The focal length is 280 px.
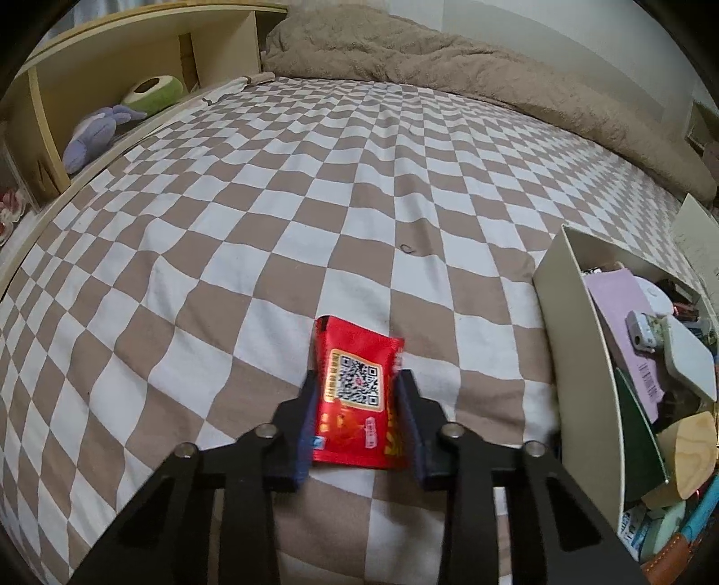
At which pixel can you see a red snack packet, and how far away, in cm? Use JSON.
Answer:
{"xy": [354, 391], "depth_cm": 10.9}

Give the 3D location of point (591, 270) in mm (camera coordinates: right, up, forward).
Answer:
(163, 25, 138)

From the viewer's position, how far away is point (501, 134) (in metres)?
0.354

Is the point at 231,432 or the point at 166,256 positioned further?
the point at 166,256

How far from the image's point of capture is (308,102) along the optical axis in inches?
15.28

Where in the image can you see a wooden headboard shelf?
(107,76)

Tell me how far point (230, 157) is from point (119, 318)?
8.28 inches

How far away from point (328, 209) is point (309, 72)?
664 mm

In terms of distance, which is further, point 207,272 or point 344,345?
point 207,272

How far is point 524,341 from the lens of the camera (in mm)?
139

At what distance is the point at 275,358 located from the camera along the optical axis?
4.84 inches

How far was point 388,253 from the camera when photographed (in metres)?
0.173

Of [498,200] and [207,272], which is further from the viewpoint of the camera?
[498,200]

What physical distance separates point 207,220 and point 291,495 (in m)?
0.189

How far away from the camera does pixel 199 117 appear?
0.355 meters

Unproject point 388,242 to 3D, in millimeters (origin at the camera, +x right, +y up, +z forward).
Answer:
(21, 42, 180)

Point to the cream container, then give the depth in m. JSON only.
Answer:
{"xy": [579, 341], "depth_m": 0.104}

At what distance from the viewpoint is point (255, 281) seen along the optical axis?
0.150 meters

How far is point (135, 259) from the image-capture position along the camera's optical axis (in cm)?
15.0

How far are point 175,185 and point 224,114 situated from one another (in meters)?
0.259
